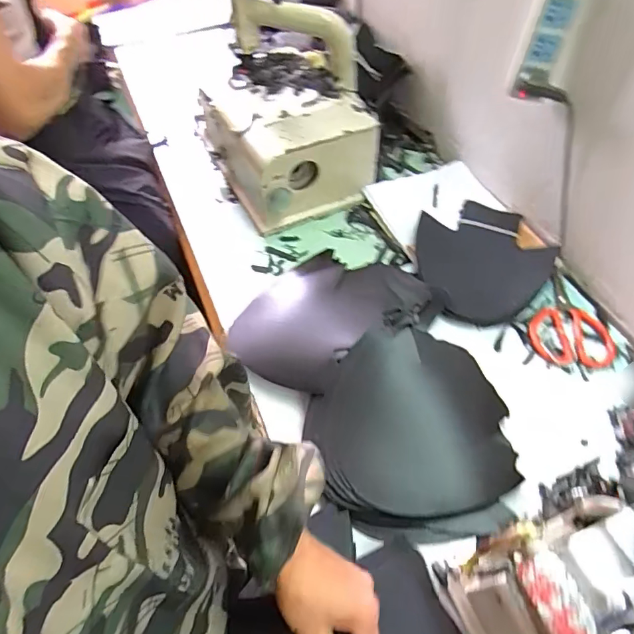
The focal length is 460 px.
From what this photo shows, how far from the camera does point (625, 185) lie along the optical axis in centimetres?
70.8

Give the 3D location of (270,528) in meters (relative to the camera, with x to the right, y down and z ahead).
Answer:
(-0.035, 0.161, 0.350)

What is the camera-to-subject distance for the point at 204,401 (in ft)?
1.245

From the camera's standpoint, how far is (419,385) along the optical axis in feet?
1.923

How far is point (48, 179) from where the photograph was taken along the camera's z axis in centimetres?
27.0

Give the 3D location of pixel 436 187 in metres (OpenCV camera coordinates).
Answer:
(0.218, -0.237, 0.843)

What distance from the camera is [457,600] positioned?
1.519ft

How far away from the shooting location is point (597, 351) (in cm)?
64.7

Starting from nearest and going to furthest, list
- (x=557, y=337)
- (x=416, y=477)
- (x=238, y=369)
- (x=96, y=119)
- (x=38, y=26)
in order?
(x=238, y=369)
(x=416, y=477)
(x=557, y=337)
(x=38, y=26)
(x=96, y=119)

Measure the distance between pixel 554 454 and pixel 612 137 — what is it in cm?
45.7

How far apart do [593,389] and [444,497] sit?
269 mm

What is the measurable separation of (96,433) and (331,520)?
0.330 m

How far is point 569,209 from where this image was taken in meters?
0.748

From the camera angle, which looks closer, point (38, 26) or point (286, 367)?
point (286, 367)

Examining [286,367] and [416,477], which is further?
[286,367]

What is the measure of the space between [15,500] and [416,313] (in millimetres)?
542

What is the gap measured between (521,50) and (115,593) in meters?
0.753

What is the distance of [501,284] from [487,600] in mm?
421

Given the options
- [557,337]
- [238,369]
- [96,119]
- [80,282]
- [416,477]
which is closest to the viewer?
[80,282]

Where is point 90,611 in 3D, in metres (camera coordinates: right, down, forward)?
(-0.128, 0.165, 0.259)

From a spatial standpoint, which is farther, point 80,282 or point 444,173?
point 444,173

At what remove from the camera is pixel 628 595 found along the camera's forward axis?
0.364 metres

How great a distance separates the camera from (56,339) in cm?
24.6
